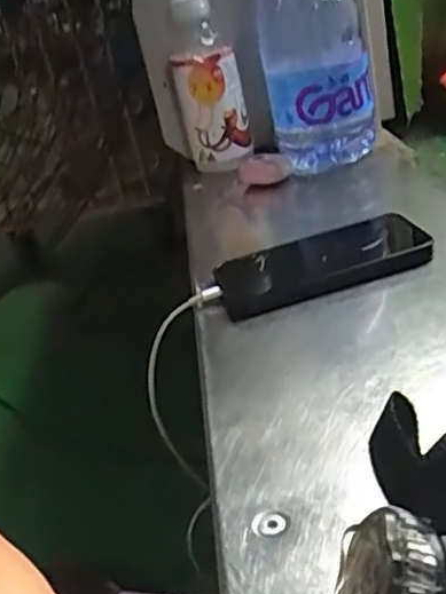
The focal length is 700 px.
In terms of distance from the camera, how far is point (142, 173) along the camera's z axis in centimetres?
239.9

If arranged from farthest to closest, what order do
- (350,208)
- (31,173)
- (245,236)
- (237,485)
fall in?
(31,173) > (245,236) > (350,208) > (237,485)

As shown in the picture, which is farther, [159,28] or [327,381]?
[159,28]

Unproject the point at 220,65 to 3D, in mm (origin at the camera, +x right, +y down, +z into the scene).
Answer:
(-2, -233, 706)

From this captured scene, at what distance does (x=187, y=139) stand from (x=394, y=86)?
25.9cm

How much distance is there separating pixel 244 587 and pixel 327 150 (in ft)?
1.65

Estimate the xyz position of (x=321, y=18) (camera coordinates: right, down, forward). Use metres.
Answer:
(0.094, -0.267, 0.666)

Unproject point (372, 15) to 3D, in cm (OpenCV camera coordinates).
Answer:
(17.0, -32.1, 78.9)

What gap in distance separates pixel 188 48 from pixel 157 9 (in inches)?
2.29

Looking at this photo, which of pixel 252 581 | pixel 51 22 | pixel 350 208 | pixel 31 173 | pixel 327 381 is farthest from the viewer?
pixel 31 173

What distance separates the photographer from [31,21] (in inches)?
84.44

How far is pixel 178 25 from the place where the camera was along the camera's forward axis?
0.72m

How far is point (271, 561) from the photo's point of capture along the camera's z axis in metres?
0.28

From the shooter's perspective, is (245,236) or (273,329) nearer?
(273,329)

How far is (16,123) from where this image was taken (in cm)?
233.9

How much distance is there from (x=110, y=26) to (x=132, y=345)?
1.10m

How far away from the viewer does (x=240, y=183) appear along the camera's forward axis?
2.328 ft

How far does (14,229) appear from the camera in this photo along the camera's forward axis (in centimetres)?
255.9

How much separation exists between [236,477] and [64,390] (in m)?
2.47

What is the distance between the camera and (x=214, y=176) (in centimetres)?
74.5

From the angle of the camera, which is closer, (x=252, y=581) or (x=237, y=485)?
(x=252, y=581)

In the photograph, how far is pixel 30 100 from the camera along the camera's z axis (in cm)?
226.4

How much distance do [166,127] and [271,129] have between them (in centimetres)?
12.8
